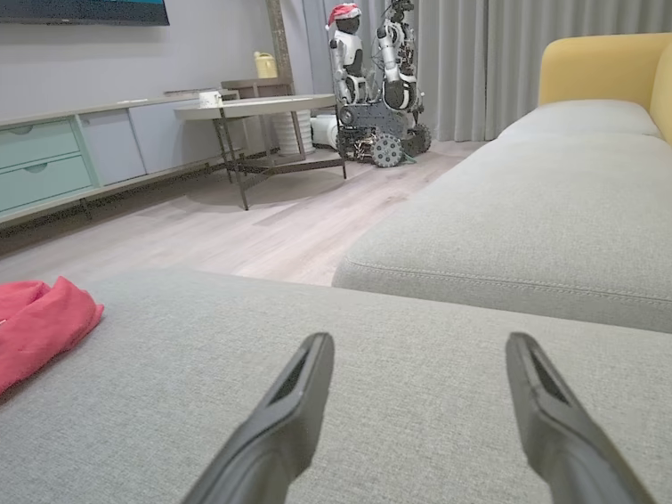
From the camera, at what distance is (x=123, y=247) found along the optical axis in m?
1.930

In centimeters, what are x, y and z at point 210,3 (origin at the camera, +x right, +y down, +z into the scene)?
(-76.8, -155.7, 314.5)

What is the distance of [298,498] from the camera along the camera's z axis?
0.209m

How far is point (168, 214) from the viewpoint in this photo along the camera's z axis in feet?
7.606

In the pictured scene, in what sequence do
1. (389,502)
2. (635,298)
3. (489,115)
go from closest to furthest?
(389,502) < (635,298) < (489,115)

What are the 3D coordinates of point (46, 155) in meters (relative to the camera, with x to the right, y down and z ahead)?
(-1.171, -0.384, 2.070)

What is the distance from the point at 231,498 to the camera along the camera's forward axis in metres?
0.065

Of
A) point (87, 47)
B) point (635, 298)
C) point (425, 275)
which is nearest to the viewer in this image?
point (635, 298)

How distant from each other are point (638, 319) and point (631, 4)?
323.1 cm

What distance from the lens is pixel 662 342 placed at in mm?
291

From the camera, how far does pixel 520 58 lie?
317.2 cm

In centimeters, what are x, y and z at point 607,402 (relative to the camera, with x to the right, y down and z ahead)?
(16.0, 8.9, 23.0)

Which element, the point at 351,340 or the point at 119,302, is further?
the point at 119,302

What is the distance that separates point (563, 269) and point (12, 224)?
2.551 m

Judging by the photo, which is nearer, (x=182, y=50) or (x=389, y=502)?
(x=389, y=502)

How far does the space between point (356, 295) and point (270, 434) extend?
0.380 meters

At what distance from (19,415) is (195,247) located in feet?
4.981

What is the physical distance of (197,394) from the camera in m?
0.307

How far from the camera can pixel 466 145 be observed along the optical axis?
11.116 ft

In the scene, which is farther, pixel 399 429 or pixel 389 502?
pixel 399 429

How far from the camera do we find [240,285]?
50.8cm

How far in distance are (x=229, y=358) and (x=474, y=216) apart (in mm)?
431

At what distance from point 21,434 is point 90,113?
219.8 centimetres
